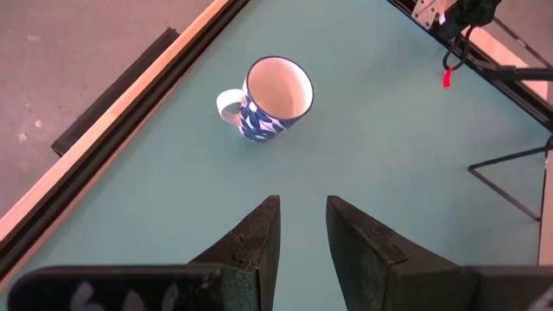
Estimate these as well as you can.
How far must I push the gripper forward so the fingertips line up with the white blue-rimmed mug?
Around 23.3cm.
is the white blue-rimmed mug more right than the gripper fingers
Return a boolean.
False
